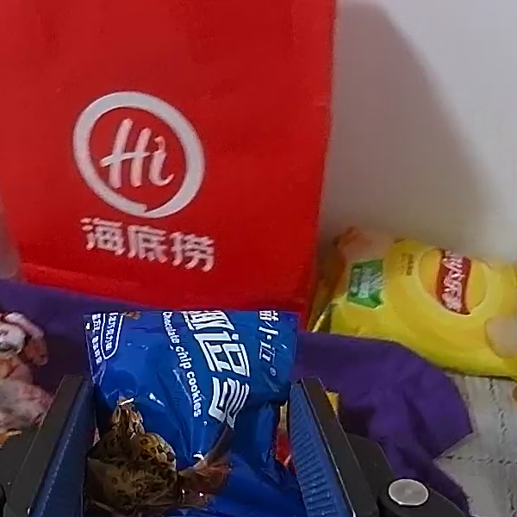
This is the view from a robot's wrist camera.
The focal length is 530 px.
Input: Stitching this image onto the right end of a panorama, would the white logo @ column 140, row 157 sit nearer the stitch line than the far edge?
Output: yes
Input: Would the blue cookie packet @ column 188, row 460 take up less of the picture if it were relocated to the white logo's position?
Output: yes
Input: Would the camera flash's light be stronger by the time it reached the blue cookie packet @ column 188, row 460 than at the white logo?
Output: yes
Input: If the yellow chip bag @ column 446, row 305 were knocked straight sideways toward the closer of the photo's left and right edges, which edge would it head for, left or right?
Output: right
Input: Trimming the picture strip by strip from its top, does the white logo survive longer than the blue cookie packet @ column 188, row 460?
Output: no
